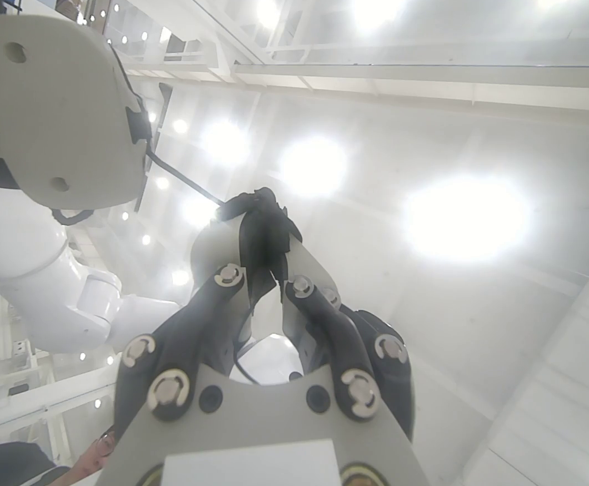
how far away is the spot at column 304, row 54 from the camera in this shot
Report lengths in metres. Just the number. 4.38
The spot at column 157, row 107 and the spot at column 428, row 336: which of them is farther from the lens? spot at column 157, row 107
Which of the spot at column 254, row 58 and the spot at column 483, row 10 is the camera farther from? spot at column 254, row 58
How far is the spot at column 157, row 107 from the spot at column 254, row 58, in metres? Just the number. 3.15
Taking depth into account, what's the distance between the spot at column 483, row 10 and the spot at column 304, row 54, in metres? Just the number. 2.61
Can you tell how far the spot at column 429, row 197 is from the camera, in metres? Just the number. 4.17
